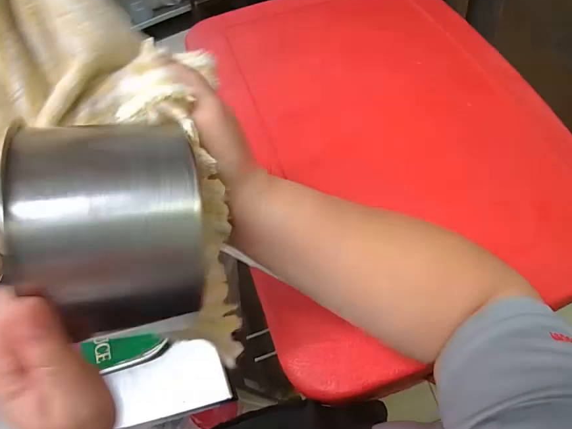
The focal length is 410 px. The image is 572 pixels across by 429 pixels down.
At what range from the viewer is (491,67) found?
20.79 inches

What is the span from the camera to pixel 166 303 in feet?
0.647

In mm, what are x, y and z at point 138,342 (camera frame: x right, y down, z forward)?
(-218, 184, 548)

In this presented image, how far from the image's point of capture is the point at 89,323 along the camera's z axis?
17.7cm

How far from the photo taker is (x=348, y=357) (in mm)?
352

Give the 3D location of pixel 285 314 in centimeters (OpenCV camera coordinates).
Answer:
(-0.1, 9.6, 38.2)

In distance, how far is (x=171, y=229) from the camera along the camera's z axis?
184mm

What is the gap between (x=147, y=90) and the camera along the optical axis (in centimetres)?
21.2

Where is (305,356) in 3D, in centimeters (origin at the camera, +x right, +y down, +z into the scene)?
(1.9, 13.1, 35.9)

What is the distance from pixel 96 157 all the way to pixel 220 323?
169 mm

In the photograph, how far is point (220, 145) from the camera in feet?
0.757

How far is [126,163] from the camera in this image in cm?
18.0

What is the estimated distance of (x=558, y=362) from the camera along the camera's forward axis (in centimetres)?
18.9
